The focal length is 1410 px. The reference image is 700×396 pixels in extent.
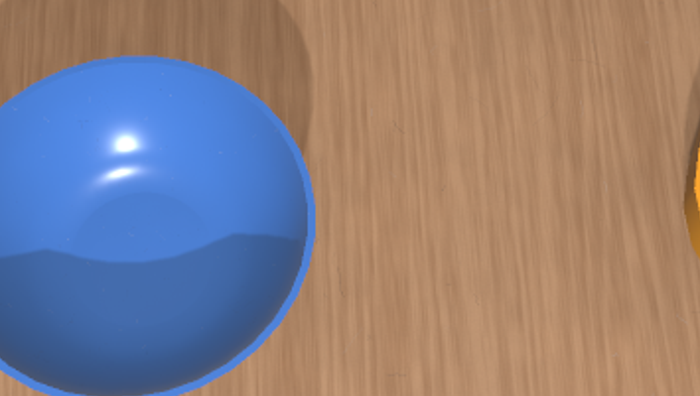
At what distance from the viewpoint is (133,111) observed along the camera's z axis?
59.0 centimetres

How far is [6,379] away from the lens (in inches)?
22.51

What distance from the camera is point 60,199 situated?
592mm

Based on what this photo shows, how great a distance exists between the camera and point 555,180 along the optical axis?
606 mm

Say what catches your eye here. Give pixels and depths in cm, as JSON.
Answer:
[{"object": "bowl", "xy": [125, 231], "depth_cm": 59.1}]
